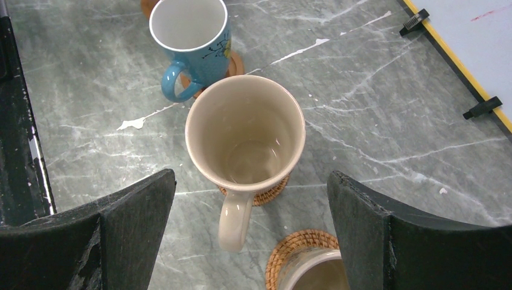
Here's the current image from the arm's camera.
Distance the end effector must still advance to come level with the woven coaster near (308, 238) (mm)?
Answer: 33
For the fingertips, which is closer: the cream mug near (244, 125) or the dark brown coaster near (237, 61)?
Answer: cream mug
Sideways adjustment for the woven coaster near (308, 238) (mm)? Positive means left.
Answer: -62
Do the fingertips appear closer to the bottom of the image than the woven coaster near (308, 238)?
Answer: no
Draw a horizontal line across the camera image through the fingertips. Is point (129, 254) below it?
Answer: yes
